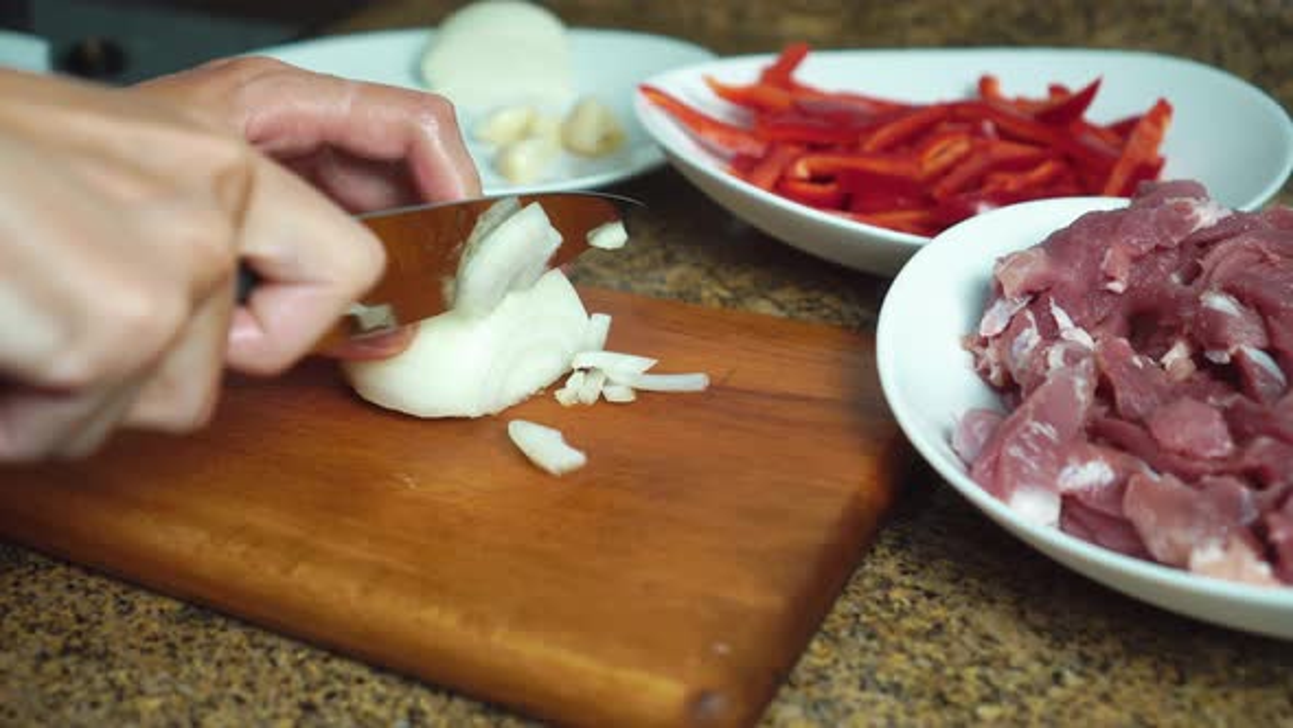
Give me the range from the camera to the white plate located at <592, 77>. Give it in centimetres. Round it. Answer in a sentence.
The white plate located at <592, 77> sits 93 centimetres from the camera.
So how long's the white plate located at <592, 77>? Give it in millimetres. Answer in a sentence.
The object referred to as the white plate located at <592, 77> is roughly 209 millimetres long.
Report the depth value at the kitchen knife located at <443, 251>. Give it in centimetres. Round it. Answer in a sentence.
In camera coordinates, the kitchen knife located at <443, 251> has a depth of 62 centimetres.
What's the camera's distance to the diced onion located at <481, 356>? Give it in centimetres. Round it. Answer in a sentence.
From where the picture was taken, the diced onion located at <481, 356> is about 63 centimetres away.
